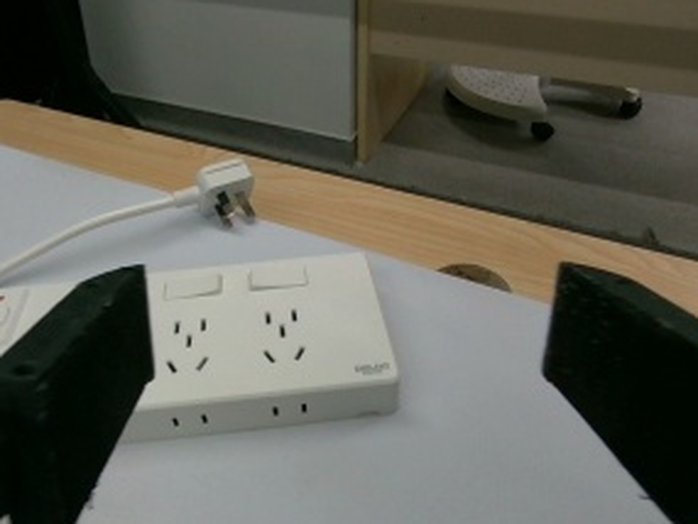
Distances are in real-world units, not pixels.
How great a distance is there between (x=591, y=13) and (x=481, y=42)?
0.729ft

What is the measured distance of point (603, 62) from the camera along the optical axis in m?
1.159

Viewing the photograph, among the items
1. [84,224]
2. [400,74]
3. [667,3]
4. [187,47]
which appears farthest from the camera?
[400,74]

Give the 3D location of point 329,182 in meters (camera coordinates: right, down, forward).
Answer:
(-0.016, -0.063, 0.424)

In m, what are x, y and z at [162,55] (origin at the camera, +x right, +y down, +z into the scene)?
(-0.565, -0.628, 1.563)

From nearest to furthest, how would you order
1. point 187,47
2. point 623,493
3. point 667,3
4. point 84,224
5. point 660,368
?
point 660,368 < point 623,493 < point 84,224 < point 667,3 < point 187,47

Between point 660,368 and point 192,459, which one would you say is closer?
point 660,368

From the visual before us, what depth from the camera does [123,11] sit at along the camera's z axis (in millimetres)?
1510

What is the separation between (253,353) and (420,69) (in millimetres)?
1728

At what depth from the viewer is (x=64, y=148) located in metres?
0.470

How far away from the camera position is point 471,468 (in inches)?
8.85

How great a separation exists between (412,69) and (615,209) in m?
0.745

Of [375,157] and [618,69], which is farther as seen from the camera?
[375,157]

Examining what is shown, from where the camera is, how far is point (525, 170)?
1546 millimetres

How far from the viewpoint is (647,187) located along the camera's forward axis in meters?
1.483

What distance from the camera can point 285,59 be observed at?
142.9cm

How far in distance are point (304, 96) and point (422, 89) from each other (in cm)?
57.3

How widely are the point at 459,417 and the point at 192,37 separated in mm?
1520

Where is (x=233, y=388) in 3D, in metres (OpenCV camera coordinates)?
(-0.049, 0.054, 0.222)

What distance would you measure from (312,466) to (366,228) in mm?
194

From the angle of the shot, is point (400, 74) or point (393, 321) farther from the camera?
point (400, 74)

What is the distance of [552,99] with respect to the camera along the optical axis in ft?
6.177

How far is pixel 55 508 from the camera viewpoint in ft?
0.210
